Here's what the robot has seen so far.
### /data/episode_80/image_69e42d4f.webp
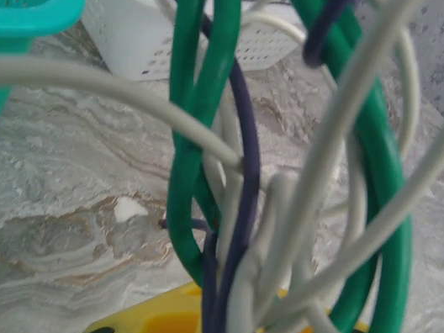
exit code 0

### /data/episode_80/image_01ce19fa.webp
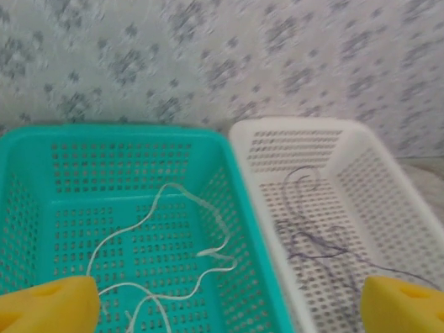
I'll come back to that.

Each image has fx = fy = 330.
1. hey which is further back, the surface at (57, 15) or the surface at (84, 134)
the surface at (84, 134)
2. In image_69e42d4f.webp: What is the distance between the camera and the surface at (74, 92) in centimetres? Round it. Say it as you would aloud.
twenty-five centimetres
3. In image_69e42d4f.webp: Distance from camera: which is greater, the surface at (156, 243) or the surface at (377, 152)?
the surface at (156, 243)
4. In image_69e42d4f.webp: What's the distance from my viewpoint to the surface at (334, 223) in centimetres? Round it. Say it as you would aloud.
thirty centimetres
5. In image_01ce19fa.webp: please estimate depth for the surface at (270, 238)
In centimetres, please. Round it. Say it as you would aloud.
thirty-six centimetres
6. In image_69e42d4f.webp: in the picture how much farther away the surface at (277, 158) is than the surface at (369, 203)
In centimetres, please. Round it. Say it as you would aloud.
twenty-five centimetres
